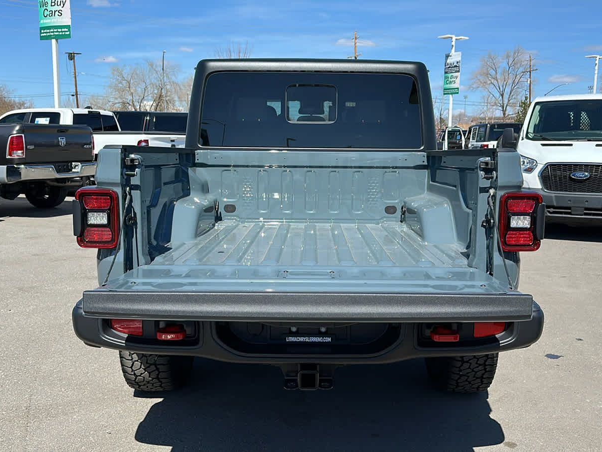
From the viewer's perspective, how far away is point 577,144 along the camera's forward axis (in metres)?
9.32

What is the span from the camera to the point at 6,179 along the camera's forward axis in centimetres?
1055

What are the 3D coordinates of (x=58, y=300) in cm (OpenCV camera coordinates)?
(-225, 69, 592)

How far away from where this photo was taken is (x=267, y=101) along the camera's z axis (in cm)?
476

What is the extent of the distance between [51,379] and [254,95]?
95.3 inches

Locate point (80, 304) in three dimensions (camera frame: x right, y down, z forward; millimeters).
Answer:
(-981, 346, 2821)

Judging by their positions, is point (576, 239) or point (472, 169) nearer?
point (472, 169)

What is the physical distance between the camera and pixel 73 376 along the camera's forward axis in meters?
4.11

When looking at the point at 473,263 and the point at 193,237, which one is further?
the point at 193,237

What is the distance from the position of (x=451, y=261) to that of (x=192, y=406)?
1.71 m

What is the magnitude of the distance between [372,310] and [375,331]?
0.36 meters

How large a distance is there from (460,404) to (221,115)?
2.63m

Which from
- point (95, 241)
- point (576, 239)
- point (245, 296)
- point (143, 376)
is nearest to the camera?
point (245, 296)

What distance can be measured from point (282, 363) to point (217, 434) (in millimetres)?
793

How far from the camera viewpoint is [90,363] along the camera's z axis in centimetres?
435

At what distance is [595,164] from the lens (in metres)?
8.97

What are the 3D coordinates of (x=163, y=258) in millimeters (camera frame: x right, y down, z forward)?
(-720, 172, 3319)

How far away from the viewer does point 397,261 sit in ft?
10.8

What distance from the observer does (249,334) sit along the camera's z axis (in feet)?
9.42

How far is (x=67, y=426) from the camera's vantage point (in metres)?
3.41

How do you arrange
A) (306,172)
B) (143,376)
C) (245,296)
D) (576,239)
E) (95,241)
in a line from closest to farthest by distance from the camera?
(245,296), (95,241), (143,376), (306,172), (576,239)

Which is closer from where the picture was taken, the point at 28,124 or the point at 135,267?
the point at 135,267

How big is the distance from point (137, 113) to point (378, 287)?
16068 mm
